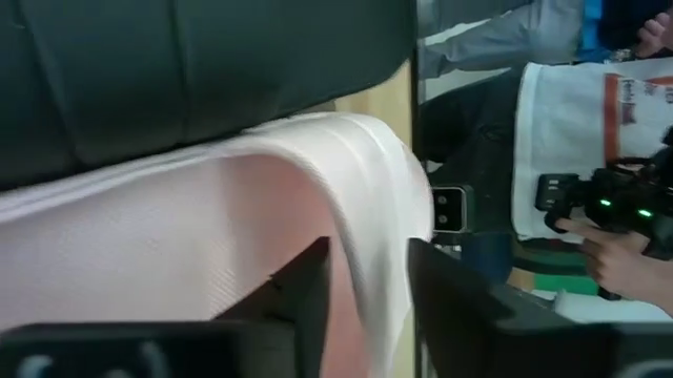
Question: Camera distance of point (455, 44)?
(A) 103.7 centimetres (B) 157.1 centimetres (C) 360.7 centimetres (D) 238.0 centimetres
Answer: A

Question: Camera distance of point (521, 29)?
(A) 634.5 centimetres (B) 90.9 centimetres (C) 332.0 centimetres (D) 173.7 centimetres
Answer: B

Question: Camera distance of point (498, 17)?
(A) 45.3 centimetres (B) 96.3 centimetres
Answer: B

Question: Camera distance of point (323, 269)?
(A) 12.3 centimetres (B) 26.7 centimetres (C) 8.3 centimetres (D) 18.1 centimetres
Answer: C

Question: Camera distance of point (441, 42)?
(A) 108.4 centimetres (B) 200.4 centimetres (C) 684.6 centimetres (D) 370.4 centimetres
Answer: A

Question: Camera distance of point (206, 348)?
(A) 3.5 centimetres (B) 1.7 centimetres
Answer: A

